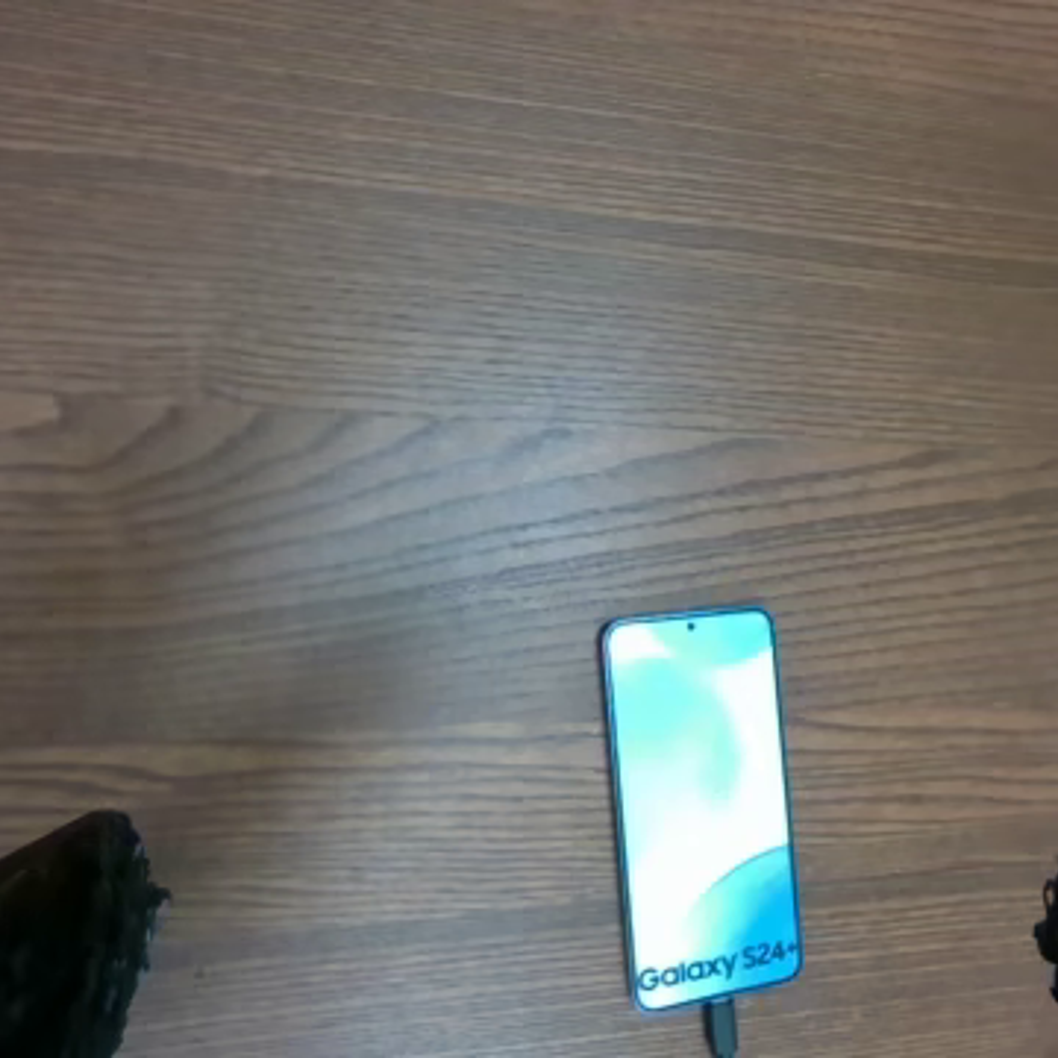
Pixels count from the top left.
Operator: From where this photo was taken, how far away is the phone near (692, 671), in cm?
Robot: ~39.6 cm
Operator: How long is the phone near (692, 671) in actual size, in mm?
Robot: ~158 mm
